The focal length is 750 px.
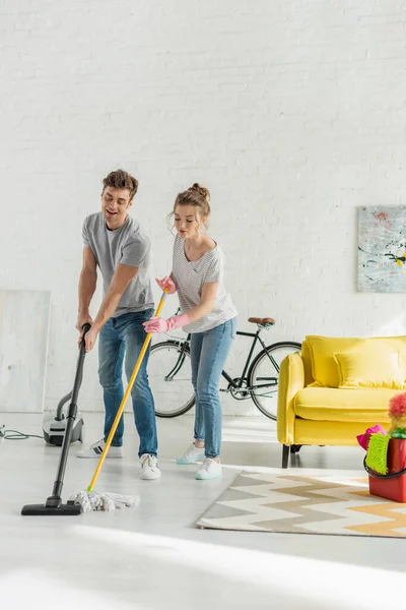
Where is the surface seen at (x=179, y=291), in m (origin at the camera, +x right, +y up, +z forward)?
(-0.12, 0.07, 3.69)

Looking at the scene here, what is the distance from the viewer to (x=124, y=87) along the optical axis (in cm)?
657

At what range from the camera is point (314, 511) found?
2.94 meters

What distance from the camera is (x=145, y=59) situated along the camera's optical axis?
21.5 feet

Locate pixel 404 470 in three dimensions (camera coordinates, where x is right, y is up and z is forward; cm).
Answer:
(84, -68, 310)

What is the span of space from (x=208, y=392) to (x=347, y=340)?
1306 millimetres

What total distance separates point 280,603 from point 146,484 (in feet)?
5.29

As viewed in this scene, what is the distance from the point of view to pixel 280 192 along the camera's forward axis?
6.32 m

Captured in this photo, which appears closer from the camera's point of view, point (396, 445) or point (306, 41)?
point (396, 445)

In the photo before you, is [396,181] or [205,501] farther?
[396,181]

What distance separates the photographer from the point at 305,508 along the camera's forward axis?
9.82ft

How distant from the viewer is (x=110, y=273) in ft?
12.5

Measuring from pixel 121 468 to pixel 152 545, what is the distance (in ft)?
4.75

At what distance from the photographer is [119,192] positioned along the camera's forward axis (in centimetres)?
351

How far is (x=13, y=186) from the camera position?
6.71m

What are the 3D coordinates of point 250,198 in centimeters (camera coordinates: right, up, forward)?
(40, 90, 636)

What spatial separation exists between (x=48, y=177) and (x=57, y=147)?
0.27 meters

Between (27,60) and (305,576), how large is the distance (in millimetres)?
5783

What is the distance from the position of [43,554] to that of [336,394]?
6.83 ft

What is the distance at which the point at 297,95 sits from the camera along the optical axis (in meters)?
6.31

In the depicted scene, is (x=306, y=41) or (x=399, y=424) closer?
(x=399, y=424)
